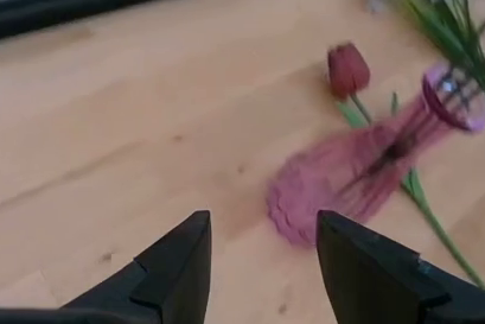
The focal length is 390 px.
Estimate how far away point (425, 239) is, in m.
0.320
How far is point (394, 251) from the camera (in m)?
0.078
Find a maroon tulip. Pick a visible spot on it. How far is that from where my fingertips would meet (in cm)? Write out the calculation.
Where the fingertips would meet: pixel (264, 234), depth ≈ 11.0 cm
Maroon tulip: pixel (348, 67), depth ≈ 34.4 cm
Ahead = object depth − fingertip depth = 34.4 − 11.0 = 23.4 cm
Right of the fingertips ≈ 9.7 cm
Down from the fingertips ≈ -10.9 cm
Distance = √(ahead² + right² + down²) = √(23.4² + 9.7² + (-10.9)²) = 27.6 cm
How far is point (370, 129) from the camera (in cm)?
21.0
